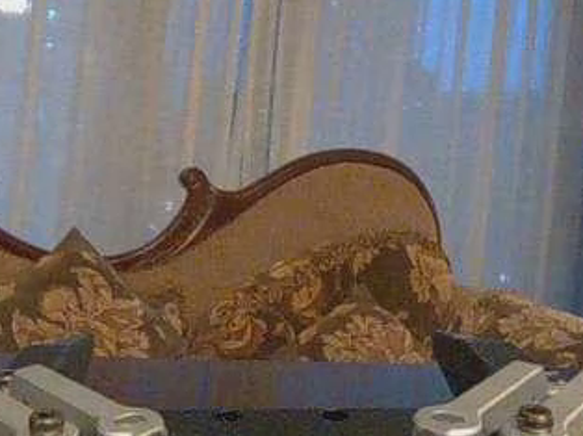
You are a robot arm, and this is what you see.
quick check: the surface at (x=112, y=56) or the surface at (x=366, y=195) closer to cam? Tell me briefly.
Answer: I'd say the surface at (x=366, y=195).
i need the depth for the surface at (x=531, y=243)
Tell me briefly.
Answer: Roughly 3.3m.
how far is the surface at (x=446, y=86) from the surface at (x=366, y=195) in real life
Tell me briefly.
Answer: About 1.1m.
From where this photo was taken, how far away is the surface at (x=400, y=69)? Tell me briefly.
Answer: Around 3.0m.
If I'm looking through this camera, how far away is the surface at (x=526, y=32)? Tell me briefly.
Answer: Roughly 3.2m from the viewpoint.
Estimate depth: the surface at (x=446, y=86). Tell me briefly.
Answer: The camera is 3.1m from the surface at (x=446, y=86).
